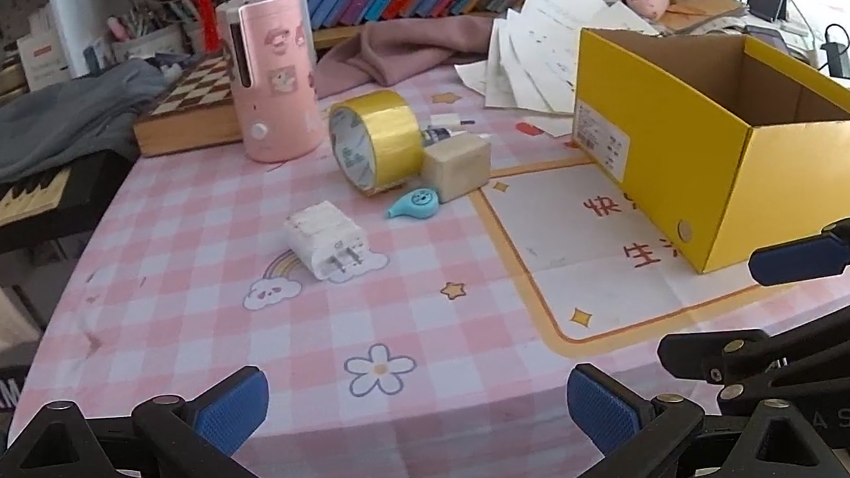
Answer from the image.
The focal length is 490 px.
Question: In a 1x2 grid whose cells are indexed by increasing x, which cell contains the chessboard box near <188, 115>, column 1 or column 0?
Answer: Column 0

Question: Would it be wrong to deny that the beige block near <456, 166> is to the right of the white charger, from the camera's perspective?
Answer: Yes

